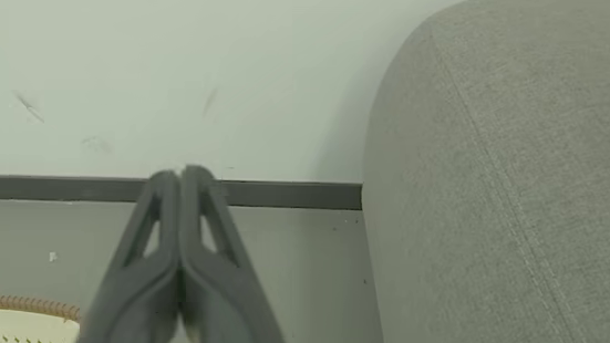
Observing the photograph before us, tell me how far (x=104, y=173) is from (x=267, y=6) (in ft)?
1.099

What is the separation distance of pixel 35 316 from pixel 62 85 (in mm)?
316

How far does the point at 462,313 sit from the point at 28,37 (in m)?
0.546

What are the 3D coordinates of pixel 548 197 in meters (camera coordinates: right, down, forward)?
(0.118, 0.013, 0.318)

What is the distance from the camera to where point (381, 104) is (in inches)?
21.81

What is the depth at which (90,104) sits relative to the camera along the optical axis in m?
0.667

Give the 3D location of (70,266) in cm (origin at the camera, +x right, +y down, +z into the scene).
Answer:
(-30.4, 12.6, 68.2)

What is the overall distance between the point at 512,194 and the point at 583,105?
0.074m

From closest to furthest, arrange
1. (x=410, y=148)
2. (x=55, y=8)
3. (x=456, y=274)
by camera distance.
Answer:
(x=456, y=274) < (x=410, y=148) < (x=55, y=8)

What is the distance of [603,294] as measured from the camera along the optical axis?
27.0 centimetres

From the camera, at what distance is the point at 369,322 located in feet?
2.133

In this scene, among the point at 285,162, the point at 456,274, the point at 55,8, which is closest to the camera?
the point at 456,274

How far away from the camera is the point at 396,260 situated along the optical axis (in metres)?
0.442

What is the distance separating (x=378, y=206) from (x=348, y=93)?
0.601 feet

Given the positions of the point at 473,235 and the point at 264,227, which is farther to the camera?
the point at 264,227

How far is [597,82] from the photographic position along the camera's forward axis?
14.77 inches

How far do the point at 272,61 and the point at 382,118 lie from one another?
15.7 cm

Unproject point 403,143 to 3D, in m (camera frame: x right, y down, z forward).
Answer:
(0.073, -0.023, 0.467)

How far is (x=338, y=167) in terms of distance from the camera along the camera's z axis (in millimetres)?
737

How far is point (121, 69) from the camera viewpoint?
63.5 cm

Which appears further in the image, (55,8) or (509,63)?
(55,8)

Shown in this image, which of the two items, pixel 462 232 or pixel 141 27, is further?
pixel 141 27

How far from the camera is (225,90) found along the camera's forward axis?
0.657m
